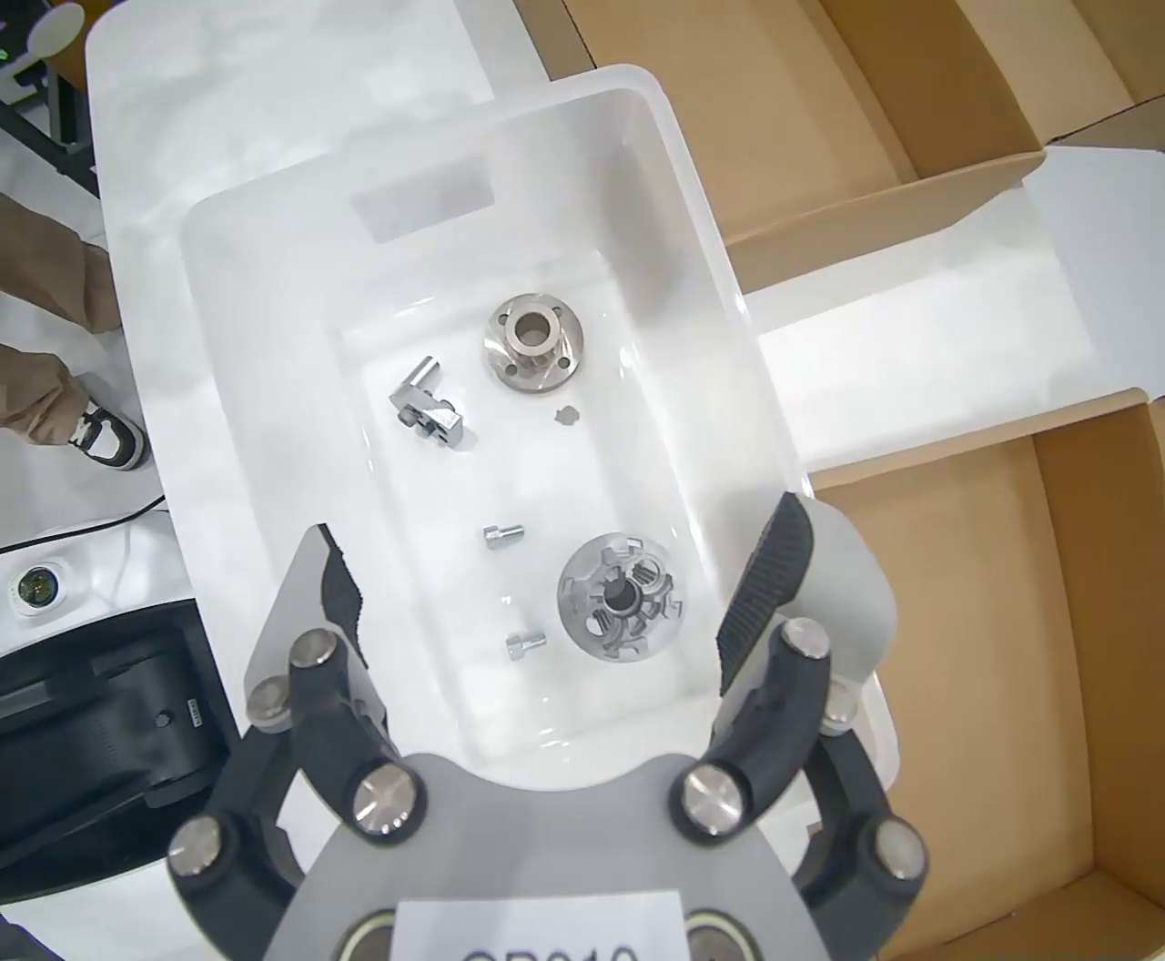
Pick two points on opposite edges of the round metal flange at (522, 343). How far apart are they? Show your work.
Real size ≈ 5.7 cm
Opposite edges: (484, 343), (582, 343)
Size in pixels = 582 - 484 = 98 px
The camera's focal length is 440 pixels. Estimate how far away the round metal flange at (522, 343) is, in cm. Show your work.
Distance from the camera = focal length × real size / size in pixels = 440 × 5.7 / 98 = 25.6 cm
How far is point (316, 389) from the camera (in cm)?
24.9
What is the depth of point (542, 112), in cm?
17.2
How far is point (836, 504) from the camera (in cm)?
25.2
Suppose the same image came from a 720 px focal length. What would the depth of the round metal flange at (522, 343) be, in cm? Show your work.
Distance from the camera = focal length × real size / size in pixels = 720 × 5.7 / 98 = 41.9 cm
